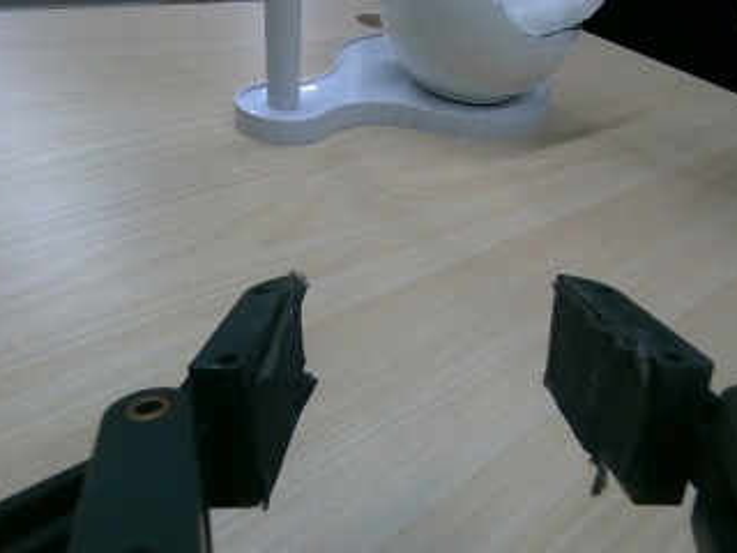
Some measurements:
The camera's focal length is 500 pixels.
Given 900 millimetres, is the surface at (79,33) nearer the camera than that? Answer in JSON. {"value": true}
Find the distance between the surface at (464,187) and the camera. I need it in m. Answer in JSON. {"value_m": 0.288}
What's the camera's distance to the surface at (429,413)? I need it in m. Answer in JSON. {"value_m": 0.174}
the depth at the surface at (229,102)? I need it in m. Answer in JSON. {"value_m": 0.330}
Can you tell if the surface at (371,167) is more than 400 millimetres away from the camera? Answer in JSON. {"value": false}
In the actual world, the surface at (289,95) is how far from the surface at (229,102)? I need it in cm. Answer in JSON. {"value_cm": 5.4}
